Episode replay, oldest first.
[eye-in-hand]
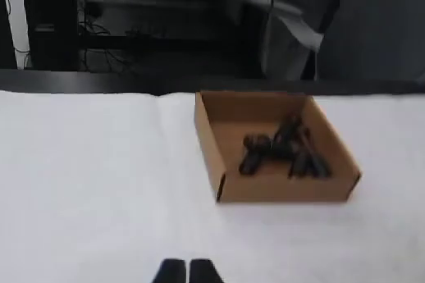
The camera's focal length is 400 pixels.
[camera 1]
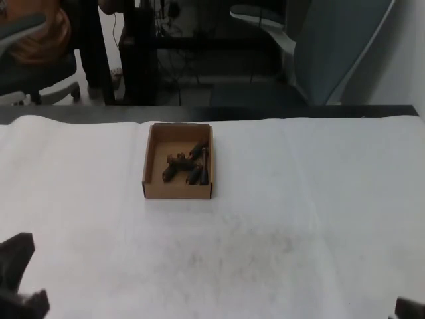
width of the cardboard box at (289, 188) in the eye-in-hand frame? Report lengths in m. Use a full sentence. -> Edge to edge, the cardboard box at (289, 188) in the eye-in-hand frame spans 0.161m.
